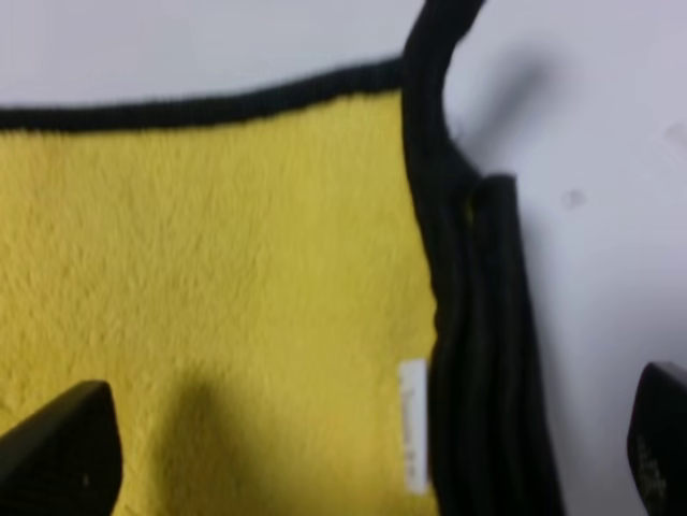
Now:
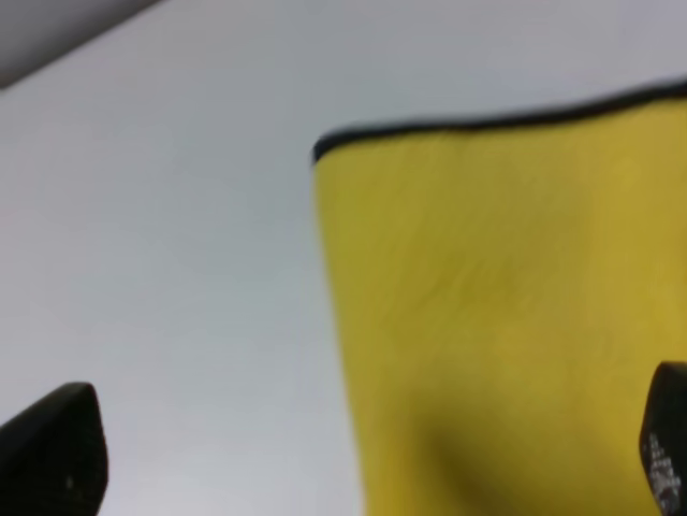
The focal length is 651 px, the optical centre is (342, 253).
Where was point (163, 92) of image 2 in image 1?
out of view
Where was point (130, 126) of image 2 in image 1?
out of view
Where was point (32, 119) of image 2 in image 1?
out of view
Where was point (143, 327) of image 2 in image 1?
out of view
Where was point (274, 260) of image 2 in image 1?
out of view
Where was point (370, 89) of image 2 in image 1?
out of view
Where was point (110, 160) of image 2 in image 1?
out of view
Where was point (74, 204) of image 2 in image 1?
out of view
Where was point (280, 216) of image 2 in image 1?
out of view
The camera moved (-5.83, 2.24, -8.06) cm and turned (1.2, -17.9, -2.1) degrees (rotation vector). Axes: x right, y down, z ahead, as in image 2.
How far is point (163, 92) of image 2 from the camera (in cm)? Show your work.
Same point in image 1: out of view, so can't triangulate
Depth by eye ~ 35.1 cm
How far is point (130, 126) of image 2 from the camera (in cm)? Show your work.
Same point in image 1: out of view, so can't triangulate
Depth by eye ~ 35.0 cm
